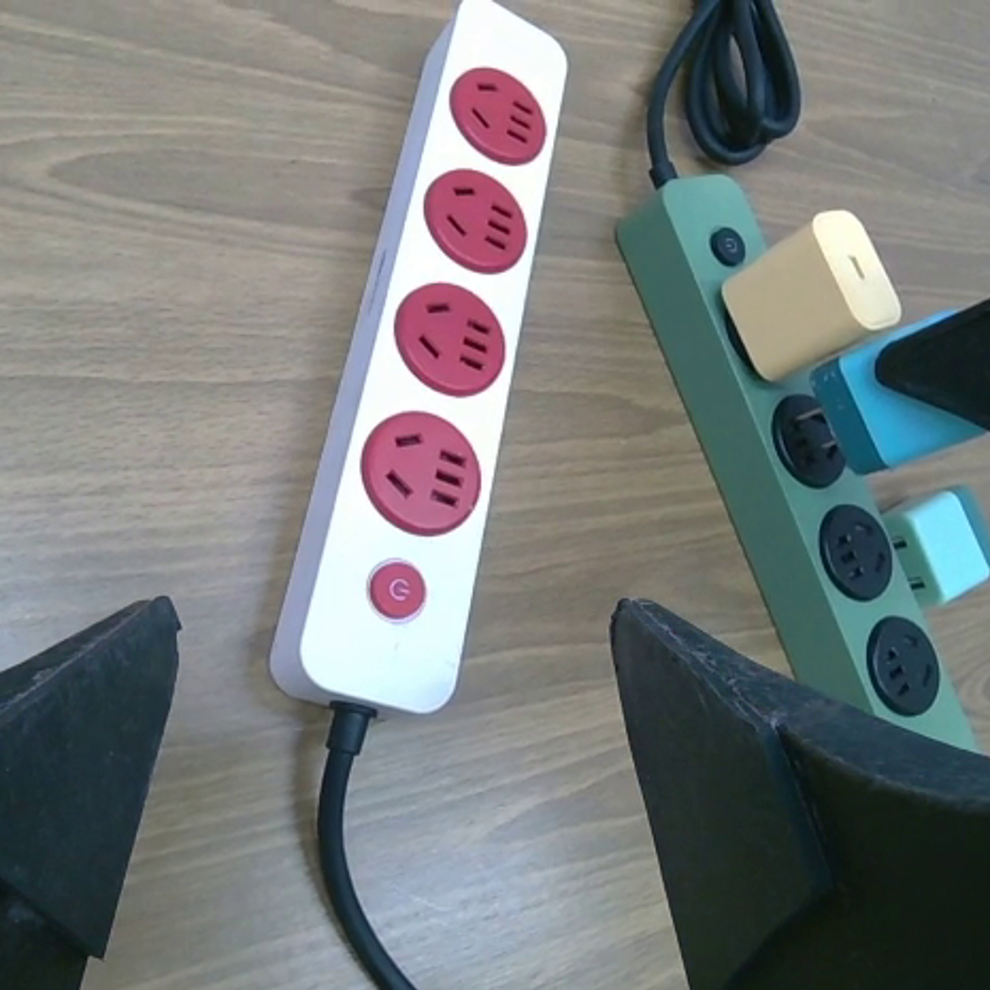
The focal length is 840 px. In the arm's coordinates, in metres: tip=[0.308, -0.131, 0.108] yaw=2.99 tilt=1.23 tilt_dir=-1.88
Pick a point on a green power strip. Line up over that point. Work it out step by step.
Green power strip: pixel (827, 627)
Spot straight below the gripper: (286, 668)
Error right in the picture: about 0.198 m
Error up in the picture: about 0.025 m
Picture right, in the arm's axes = (cos(yaw), sin(yaw)) = (cos(2.99), sin(2.99)) = (-0.989, 0.151)
Picture up, in the arm's axes = (-sin(yaw), cos(yaw)) = (-0.151, -0.989)
Move = error right * picture right + error up * picture up = 0.198 * (-0.989, 0.151) + 0.025 * (-0.151, -0.989) = (-0.200, 0.005) m
Target = tip + move = (0.308, -0.131) + (-0.200, 0.005) = (0.108, -0.126) m
Length of the move = sqrt((-0.200)^2 + 0.005^2) = 0.200 m
Lined up already (within 0.02 m)? 0.200 >= 0.02, so no
